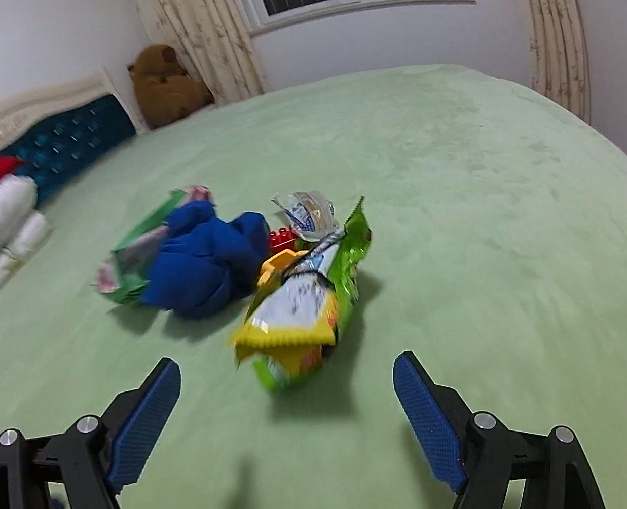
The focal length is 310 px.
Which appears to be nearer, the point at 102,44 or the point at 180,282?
the point at 180,282

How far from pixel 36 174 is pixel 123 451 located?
171.2cm

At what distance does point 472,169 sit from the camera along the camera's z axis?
331 mm

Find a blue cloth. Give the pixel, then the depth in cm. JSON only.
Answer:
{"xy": [204, 272], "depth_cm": 22.2}

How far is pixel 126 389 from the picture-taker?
20.0cm

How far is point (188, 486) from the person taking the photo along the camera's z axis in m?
0.13

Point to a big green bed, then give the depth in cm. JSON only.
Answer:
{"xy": [487, 211], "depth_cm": 26.3}

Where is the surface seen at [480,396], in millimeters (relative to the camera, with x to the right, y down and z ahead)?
(92, 74, 138)

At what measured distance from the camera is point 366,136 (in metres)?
0.50

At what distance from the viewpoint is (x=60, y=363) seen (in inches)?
9.66

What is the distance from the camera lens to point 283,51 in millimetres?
1785

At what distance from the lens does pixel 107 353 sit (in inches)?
9.43

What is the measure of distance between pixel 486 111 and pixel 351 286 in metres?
0.53

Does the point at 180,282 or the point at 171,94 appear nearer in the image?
the point at 180,282

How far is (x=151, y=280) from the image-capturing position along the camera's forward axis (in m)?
0.21

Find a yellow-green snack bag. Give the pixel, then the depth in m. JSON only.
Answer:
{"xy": [305, 302], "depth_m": 0.165}

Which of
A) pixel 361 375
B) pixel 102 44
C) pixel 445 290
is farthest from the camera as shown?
pixel 102 44

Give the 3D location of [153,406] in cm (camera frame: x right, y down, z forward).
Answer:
(-4.9, 4.7, 7.9)

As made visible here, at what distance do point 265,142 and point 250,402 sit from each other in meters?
0.58

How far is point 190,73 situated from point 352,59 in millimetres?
1176
